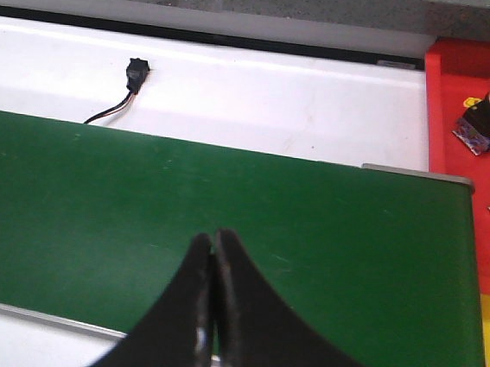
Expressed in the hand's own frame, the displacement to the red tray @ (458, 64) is 24.2 centimeters right, 0.0 centimeters up and 33.6 centimeters forward.
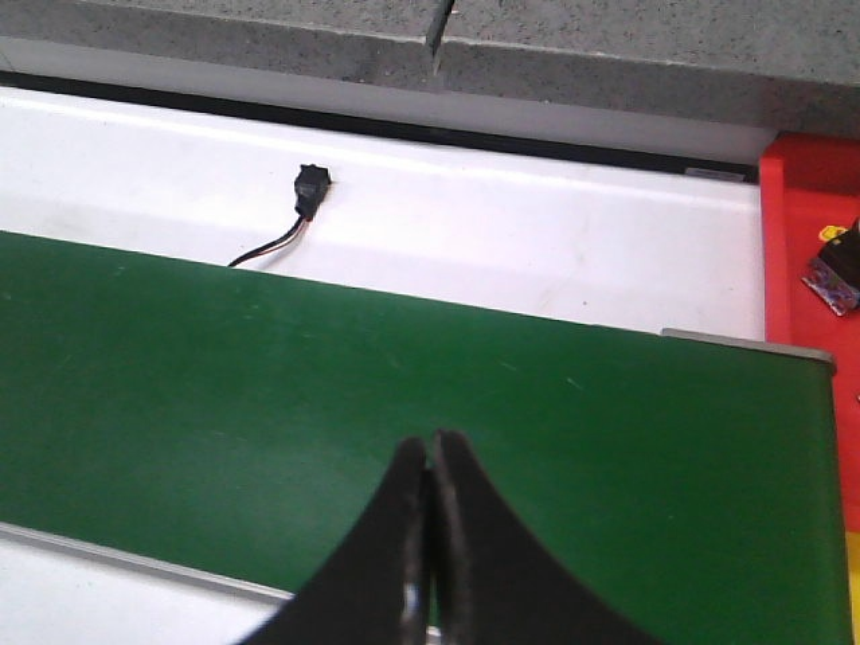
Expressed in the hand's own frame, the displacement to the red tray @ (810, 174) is 24.2 centimeters right, 0.1 centimeters up and 33.6 centimeters forward.
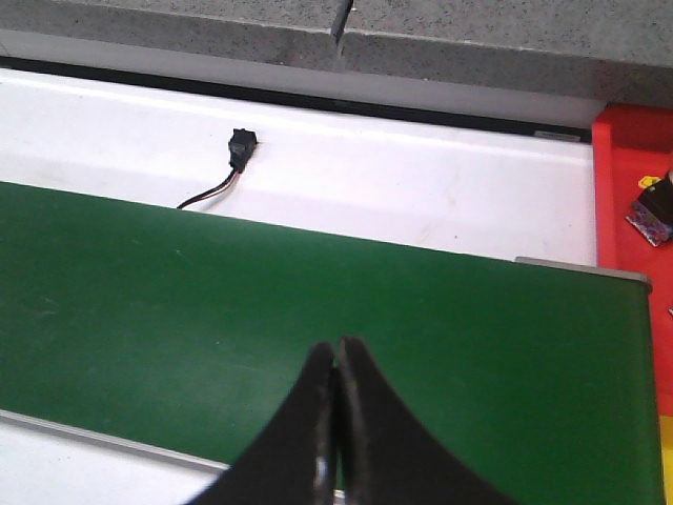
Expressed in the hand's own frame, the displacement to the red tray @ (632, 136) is 24.2 centimeters right, 0.0 centimeters up and 33.9 centimeters forward.
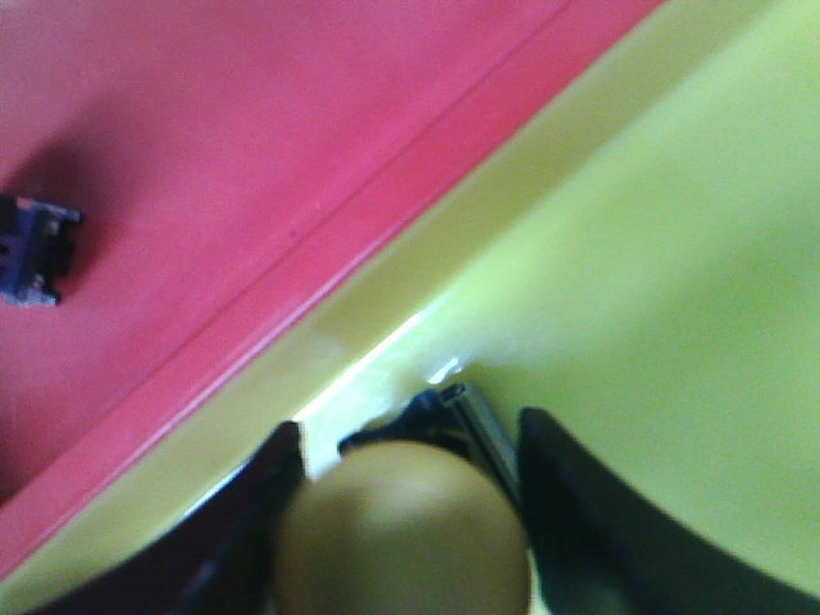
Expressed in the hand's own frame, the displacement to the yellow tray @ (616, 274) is 5.0 centimeters right, 1.9 centimeters up and 5.5 centimeters forward.
